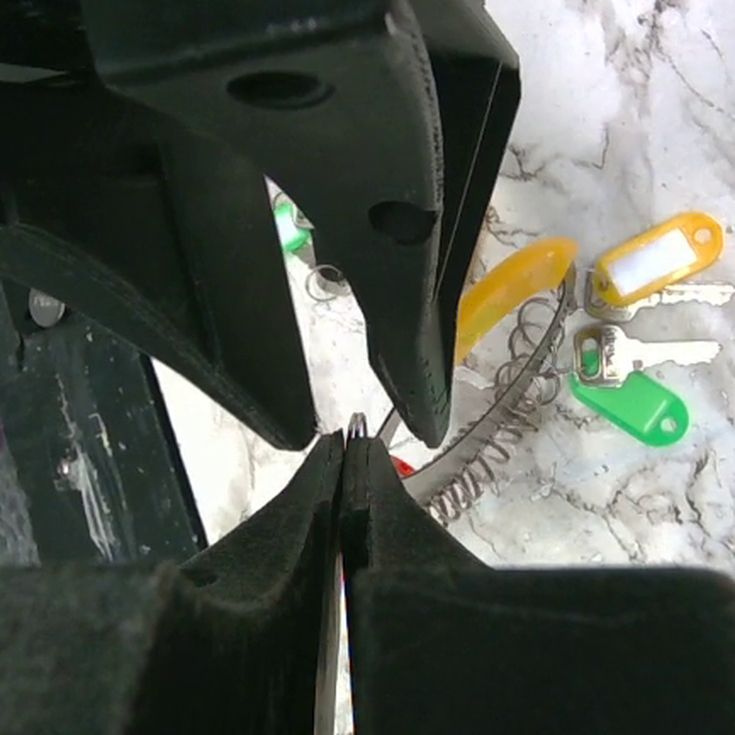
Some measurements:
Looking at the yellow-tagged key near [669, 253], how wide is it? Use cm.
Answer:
~2.0 centimeters
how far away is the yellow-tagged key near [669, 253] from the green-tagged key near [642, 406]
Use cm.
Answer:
~5.8 centimeters
